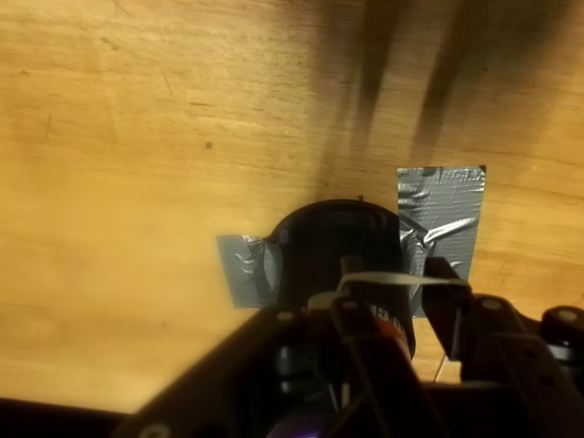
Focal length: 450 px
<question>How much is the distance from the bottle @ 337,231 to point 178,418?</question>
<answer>184 mm.</answer>
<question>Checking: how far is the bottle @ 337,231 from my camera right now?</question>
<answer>260 mm.</answer>
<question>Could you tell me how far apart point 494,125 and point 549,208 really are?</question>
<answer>68 mm.</answer>
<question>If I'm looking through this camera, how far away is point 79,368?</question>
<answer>419 mm.</answer>
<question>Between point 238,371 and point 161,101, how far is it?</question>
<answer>183 mm.</answer>
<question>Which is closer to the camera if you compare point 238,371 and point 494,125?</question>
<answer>Point 238,371.</answer>
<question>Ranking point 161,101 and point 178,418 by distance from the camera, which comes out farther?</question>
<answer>Point 161,101.</answer>
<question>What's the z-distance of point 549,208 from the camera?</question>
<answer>254 mm.</answer>
